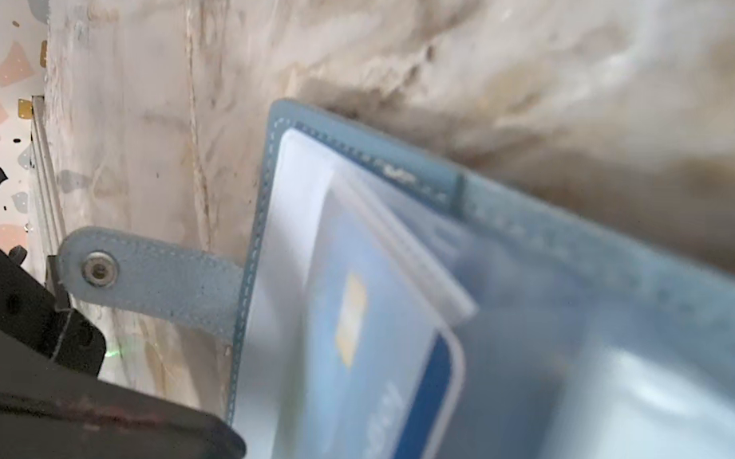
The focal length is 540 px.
sensor-to-surface at (617,168) distance (centimetres) ... 7
sensor-to-surface at (507,28) distance (centimetres) ... 8
sensor-to-surface at (73,19) distance (centimetres) ... 33
sensor-to-surface at (137,45) distance (centimetres) ... 22
sensor-to-surface at (192,96) distance (centimetres) ... 17
sensor-to-surface at (102,199) distance (centimetres) ... 27
